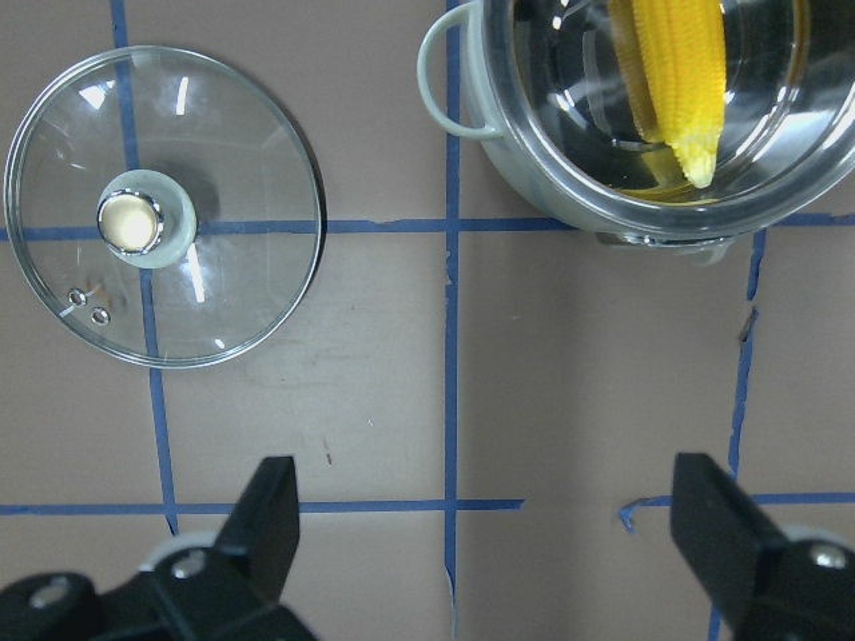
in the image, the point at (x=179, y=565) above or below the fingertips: below
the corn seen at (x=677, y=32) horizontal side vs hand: right
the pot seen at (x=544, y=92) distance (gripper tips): 334 mm
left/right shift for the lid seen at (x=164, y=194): 209 mm left
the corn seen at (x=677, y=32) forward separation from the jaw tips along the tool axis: 244 mm
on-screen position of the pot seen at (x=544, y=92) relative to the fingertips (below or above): above
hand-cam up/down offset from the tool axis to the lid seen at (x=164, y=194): 66 mm up
